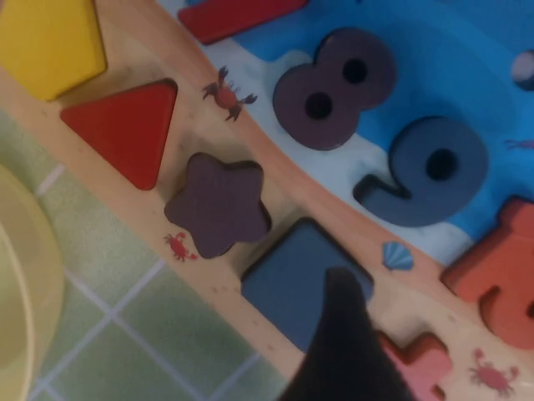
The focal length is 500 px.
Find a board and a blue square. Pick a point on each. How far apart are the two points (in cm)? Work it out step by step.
Board: at (467, 49), depth: about 16.3 cm
Blue square: at (292, 276), depth: about 17.4 cm
Gap in the image plane: about 9.3 cm
Depth gap = 17.4 - 16.3 = 1.1 cm
Distance = sqrt(gap in the image plane^2 + depth gap^2) = sqrt(9.3^2 + 1.1^2) = 9.4 cm
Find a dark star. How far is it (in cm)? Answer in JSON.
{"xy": [217, 205], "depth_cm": 17.1}
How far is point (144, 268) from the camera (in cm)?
18.5
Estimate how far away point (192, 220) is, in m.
0.173
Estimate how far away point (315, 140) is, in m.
0.165
